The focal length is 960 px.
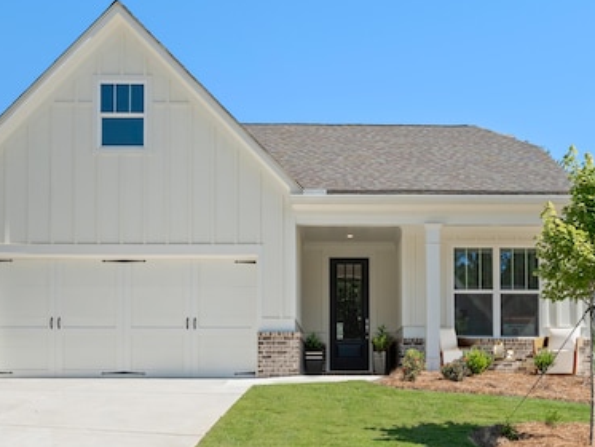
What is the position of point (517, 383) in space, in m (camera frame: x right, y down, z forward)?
(3.60, 2.62, 15.92)

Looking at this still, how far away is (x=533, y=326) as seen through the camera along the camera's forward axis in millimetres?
19907

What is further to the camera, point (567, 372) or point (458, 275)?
point (458, 275)

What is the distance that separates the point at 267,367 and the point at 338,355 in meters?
3.70

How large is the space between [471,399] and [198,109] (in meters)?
7.65

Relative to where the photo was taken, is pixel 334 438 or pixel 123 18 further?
pixel 123 18

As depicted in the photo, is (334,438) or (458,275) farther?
(458,275)

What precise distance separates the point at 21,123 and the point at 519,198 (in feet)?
31.5

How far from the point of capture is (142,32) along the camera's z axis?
1811cm

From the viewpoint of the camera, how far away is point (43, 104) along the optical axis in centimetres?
1828

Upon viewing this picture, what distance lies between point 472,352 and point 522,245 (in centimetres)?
352

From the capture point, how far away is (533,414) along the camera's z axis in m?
13.1

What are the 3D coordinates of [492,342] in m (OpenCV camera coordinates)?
(3.94, 2.40, 19.67)

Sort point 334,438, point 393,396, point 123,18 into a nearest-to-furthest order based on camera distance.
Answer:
point 334,438 → point 393,396 → point 123,18

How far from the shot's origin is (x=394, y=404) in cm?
1388

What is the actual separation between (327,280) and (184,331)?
445 cm

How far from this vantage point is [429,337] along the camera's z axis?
18.5 metres

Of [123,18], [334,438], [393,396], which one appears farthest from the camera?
[123,18]

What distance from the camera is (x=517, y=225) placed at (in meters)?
19.0

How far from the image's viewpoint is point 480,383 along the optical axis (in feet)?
52.2

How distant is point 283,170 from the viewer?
18.1 meters

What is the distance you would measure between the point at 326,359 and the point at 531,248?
5118 mm

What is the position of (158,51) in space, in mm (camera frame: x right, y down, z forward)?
(-2635, -3256, 18152)
